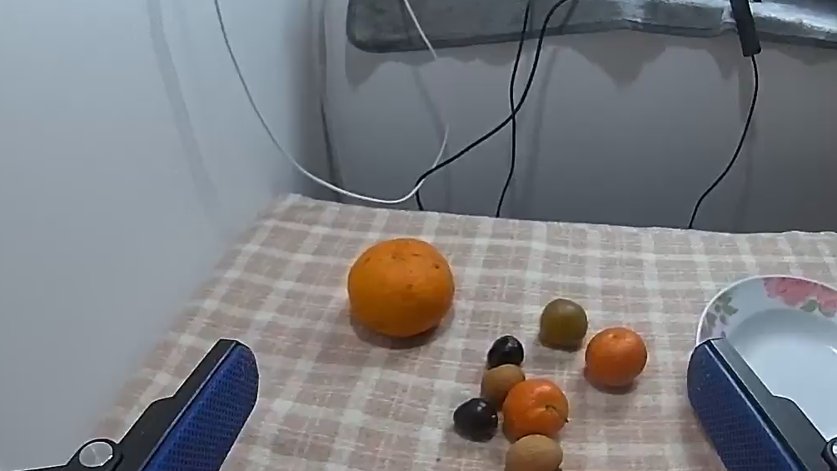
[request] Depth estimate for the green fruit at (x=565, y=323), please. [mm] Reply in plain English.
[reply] Measured from the camera, the green fruit at (x=565, y=323) is 331 mm away.
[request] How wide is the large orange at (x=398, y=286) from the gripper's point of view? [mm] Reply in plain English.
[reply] Edge to edge, the large orange at (x=398, y=286) spans 71 mm.
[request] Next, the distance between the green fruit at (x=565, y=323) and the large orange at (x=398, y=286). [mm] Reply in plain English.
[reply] The green fruit at (x=565, y=323) and the large orange at (x=398, y=286) sit about 113 mm from each other.
